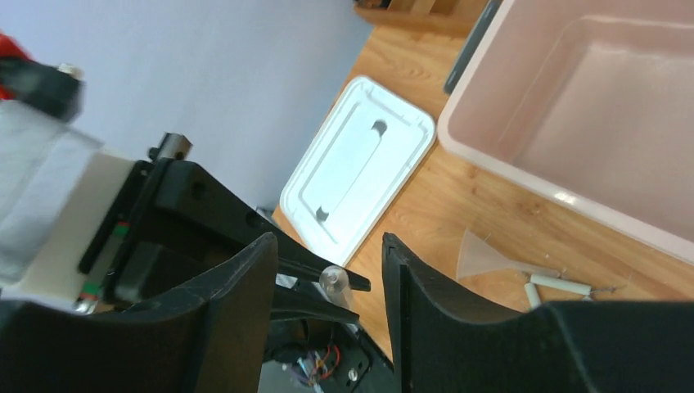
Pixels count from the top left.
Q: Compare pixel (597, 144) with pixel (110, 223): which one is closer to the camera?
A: Pixel (110, 223)
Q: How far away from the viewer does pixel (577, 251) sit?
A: Around 37.0cm
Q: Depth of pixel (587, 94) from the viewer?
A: Around 39.3cm
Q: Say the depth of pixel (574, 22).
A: Around 37.8cm
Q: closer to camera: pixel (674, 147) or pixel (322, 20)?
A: Pixel (674, 147)
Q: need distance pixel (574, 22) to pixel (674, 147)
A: Around 16.3cm
